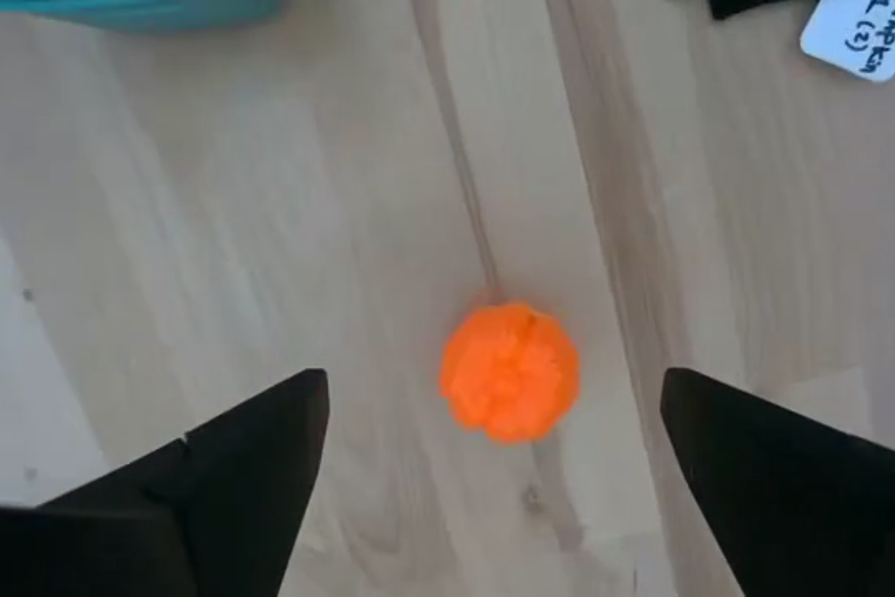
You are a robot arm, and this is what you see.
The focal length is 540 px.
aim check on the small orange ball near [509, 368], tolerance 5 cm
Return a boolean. True
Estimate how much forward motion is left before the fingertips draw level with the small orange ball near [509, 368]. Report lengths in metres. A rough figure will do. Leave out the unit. 0.07
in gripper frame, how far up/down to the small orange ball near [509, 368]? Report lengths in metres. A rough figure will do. down 0.03
